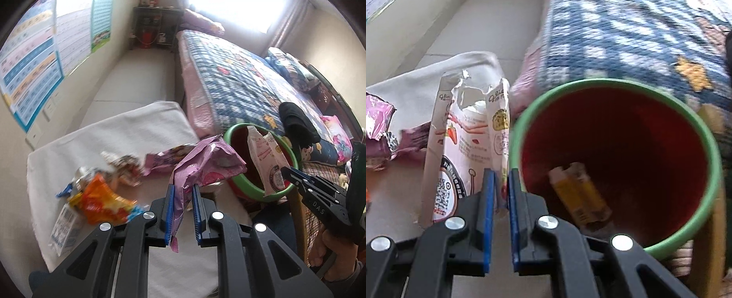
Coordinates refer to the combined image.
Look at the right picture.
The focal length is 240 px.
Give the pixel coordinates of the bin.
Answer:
[709, 144]

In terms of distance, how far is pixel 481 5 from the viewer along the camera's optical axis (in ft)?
4.506

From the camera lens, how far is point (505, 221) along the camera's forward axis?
292 mm

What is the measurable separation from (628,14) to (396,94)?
1.760 ft

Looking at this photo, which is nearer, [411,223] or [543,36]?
[411,223]

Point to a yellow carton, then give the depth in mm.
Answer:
(577, 196), 393 mm

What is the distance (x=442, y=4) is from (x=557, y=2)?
42.20 inches

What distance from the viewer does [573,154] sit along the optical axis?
40.9cm

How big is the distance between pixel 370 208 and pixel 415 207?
0.261 ft

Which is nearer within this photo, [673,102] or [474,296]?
[474,296]

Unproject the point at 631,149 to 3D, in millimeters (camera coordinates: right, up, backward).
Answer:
(137, -4, -384)

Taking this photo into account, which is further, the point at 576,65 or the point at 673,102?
the point at 576,65

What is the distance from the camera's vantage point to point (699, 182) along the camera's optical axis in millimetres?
239

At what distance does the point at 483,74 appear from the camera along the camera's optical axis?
0.416 meters

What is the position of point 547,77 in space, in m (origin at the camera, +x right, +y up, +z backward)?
(0.000, 0.109, -0.357)

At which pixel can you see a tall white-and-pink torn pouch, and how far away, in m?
(462, 144), 0.132 m

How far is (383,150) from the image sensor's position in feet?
0.436

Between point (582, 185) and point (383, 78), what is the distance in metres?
0.984

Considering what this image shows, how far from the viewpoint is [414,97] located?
15.20 inches

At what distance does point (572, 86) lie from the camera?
320mm
